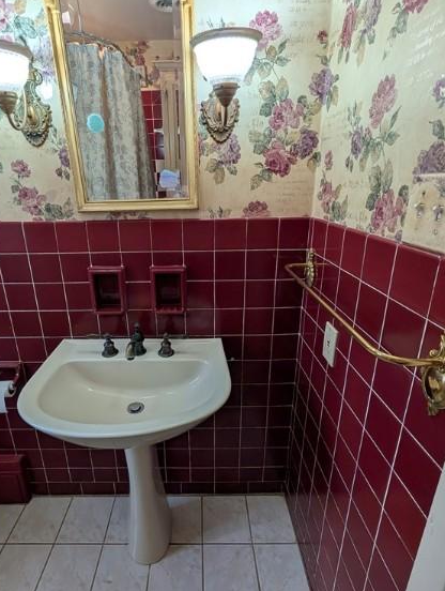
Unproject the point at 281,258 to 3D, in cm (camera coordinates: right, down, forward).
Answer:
(21, -14, 122)

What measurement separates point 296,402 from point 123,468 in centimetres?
84

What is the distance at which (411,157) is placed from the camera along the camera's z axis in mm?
669

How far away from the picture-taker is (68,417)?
1072 millimetres

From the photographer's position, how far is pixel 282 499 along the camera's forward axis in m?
1.62

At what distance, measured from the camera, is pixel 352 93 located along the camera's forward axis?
0.88 m

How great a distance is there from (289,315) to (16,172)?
1.10m

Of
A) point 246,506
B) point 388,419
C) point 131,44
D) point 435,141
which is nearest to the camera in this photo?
point 435,141

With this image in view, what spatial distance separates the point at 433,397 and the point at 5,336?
4.47ft

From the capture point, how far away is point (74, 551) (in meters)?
1.33

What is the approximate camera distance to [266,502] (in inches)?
62.8

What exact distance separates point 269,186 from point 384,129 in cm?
43

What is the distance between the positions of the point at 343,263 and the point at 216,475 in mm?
1165

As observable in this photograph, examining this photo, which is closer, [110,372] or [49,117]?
[49,117]

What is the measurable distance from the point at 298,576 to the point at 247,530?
0.79ft

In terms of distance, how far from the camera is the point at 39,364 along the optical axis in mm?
1283

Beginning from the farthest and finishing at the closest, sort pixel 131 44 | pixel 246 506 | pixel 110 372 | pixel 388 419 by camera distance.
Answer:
pixel 246 506 > pixel 110 372 > pixel 131 44 > pixel 388 419

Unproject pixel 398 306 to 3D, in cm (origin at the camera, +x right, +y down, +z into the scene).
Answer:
(35, 2, 72)

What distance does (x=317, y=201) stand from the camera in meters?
1.13

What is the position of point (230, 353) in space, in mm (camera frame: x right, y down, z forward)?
(23, 228, 1324)

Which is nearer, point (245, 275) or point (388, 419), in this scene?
point (388, 419)

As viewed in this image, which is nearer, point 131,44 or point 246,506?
point 131,44

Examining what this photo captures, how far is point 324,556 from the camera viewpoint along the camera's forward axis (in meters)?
1.15
